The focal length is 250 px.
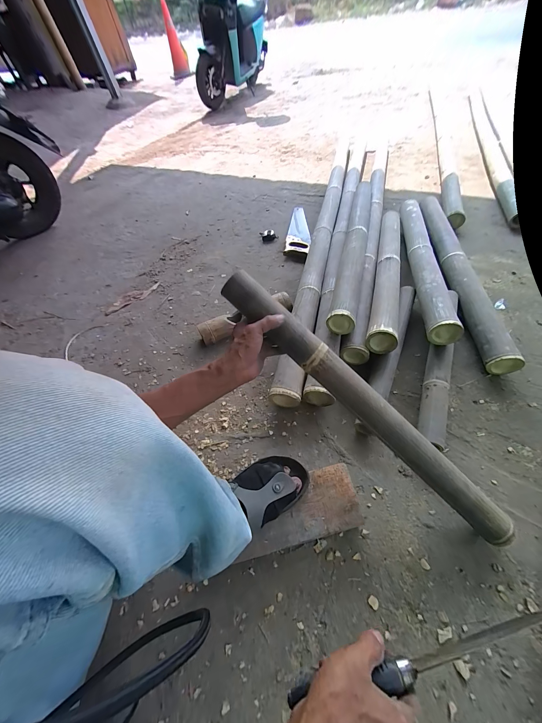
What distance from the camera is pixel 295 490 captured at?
506mm

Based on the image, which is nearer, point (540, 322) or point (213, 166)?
point (540, 322)

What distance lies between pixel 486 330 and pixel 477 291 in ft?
0.58

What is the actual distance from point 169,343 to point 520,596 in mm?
1047

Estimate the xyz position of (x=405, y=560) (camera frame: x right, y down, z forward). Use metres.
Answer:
(0.266, 0.394, 0.504)

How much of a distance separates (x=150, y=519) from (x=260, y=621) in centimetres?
48.0

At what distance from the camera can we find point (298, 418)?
0.70 m

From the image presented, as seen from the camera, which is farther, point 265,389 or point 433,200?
point 433,200

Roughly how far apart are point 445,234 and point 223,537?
51.67 inches

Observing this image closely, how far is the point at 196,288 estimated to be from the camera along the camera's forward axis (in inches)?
43.27

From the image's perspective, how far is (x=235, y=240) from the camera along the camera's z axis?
1338 mm

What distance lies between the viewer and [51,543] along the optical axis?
10.0 cm

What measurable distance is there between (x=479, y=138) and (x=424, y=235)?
165.0cm

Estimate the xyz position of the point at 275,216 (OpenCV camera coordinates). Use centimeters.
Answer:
(2.4, -83.2, 145.1)

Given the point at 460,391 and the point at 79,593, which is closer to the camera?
the point at 79,593

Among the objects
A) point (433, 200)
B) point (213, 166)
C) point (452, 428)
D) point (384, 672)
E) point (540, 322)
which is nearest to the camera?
point (384, 672)

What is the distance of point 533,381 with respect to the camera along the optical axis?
717 mm

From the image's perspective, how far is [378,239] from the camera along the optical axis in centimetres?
111.2

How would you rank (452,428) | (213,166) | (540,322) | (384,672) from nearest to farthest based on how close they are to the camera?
(384,672), (452,428), (540,322), (213,166)

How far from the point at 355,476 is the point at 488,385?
48.1cm

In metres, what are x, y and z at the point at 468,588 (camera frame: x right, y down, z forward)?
(0.369, 0.422, 0.476)

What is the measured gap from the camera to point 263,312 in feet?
1.53

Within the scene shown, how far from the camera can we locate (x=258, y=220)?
58.73 inches
